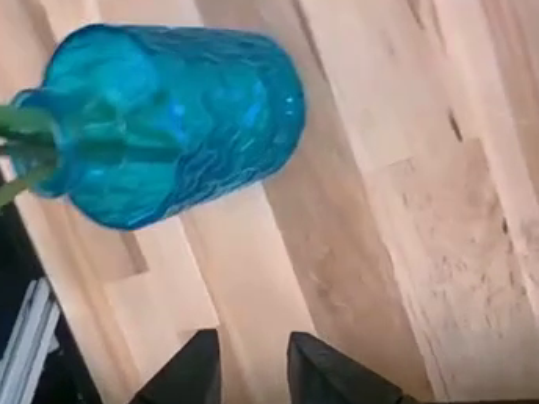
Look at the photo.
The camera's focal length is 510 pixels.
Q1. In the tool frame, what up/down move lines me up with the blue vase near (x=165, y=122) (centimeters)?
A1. Shift 4.2 centimeters up.

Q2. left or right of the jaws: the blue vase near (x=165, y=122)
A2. Left, as far as I can tell.

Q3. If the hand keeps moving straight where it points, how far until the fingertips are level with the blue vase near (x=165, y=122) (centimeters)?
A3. Close to 5.6 centimeters.

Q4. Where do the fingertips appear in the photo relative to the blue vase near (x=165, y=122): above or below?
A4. In the photo, the fingertips are below the blue vase near (x=165, y=122).

